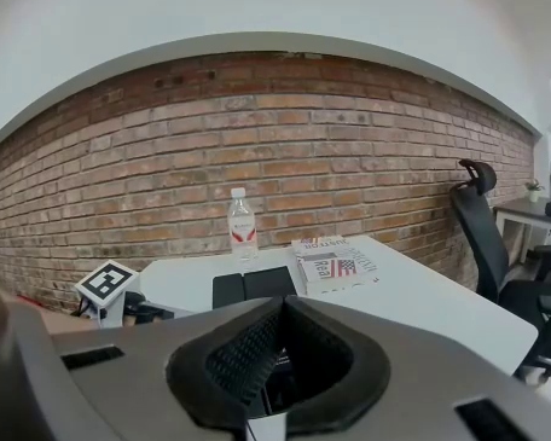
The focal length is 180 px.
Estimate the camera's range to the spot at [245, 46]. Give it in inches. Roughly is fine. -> Roughly 17 in from the viewpoint.
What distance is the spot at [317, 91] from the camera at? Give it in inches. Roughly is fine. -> About 22 in.
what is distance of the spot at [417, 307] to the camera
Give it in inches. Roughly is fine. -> 11 in or so.
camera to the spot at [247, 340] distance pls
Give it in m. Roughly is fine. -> Approximately 0.07 m.
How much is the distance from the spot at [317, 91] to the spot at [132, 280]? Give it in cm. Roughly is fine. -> 72 cm or so.
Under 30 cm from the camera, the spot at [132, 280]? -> Yes.
